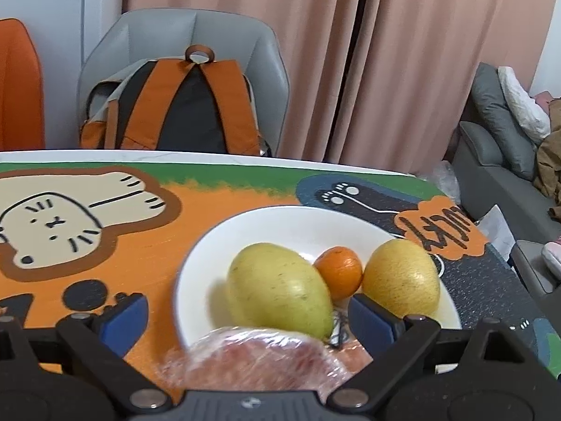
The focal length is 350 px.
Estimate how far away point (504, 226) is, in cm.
129.3
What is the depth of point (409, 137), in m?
1.71
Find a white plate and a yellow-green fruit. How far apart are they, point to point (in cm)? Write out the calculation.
White plate: at (303, 229), depth: about 29.1 cm
Yellow-green fruit: at (275, 290), depth: about 19.4 cm
Offset across the image: about 4.4 cm
Depth offset = 29.1 - 19.4 = 9.7 cm
Straight-line distance = sqrt(offset across the image^2 + depth offset^2) = sqrt(4.4^2 + 9.7^2) = 10.7 cm
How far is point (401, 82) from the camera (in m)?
1.49
